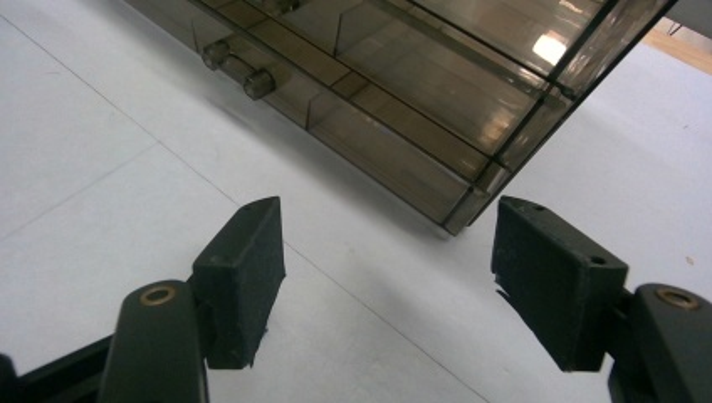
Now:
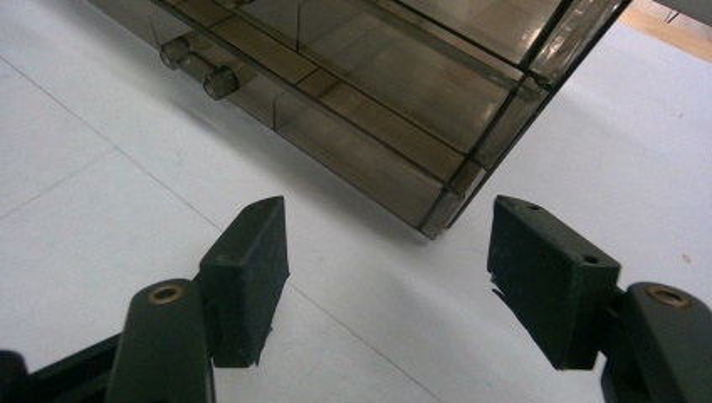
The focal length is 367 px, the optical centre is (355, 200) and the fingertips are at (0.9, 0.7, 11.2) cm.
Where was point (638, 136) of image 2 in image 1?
[645, 145]
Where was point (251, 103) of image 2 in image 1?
[283, 103]
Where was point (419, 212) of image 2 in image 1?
[443, 209]
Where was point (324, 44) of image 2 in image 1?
[358, 49]
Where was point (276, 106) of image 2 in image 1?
[310, 107]
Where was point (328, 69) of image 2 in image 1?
[360, 72]
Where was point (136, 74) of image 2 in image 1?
[176, 74]
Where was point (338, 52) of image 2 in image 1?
[369, 56]
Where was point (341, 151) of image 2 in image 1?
[369, 150]
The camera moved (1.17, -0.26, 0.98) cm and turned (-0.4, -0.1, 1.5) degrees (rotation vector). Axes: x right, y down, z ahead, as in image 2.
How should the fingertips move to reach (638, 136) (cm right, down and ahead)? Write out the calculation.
Match in image 1: (645, 145)
Lens distortion: small
With the camera's turn undone = (645, 145) rotated by (0.4, 0.1, -1.5) degrees = (645, 135)
Parallax in x = 645 - 638 = 7 px, too small to triangulate
Estimated depth ≈ 20.3 cm
Right of the camera ≈ 15.9 cm
Down from the camera ≈ -3.6 cm
Offset = (right, down, depth) - fingertips = (15.9, -3.6, 20.3) - (0.9, 0.7, 11.2) = (15.0, -4.3, 9.1) cm
Between the fingers? no
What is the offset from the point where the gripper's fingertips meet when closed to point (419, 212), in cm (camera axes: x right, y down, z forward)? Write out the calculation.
Match in image 1: (443, 209)
Lens distortion: small
With the camera's turn undone = (443, 209) rotated by (0.4, 0.1, -1.5) degrees = (444, 204)
Parallax in x = 444 - 419 = 25 px
Pixels from centre = 444 - 355 = 89 px
Depth = (focal length × move right - pixels from centre × move ahead) / parallax = (367 × 1.17 - 89 × 0.98) / 25 = (429.39 - 87.22) / 25 = 342.17 / 25 = 13.7 cm
Right of the camera = (x - centre x) × depth / focal length = (419 - 355) × 13.7 / 367 = 2.4 cm
Down from the camera = (y - centre y) × depth / focal length = (212 - 200) × 13.7 / 367 = 0.4 cm
Offset = (right, down, depth) - fingertips = (2.4, 0.4, 13.7) - (0.9, 0.7, 11.2) = (1.5, -0.3, 2.5) cm
Between the fingers? no
